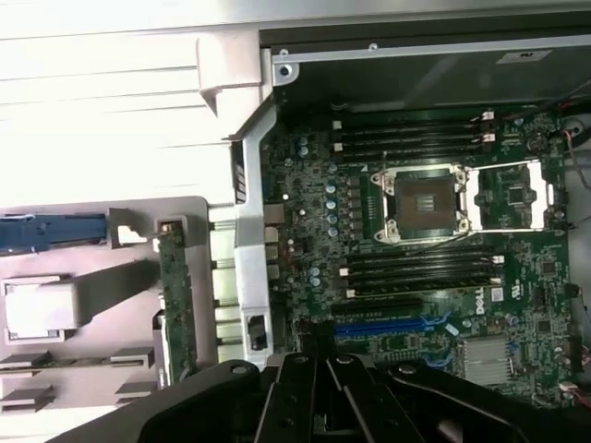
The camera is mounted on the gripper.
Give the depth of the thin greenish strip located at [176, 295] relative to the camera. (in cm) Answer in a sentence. Relative to the camera, the thin greenish strip located at [176, 295] sits at a depth of 31.0 cm.
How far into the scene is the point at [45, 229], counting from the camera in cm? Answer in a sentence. Judging by eye, the point at [45, 229] is 24.2 cm from the camera.
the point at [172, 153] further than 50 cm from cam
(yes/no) No.
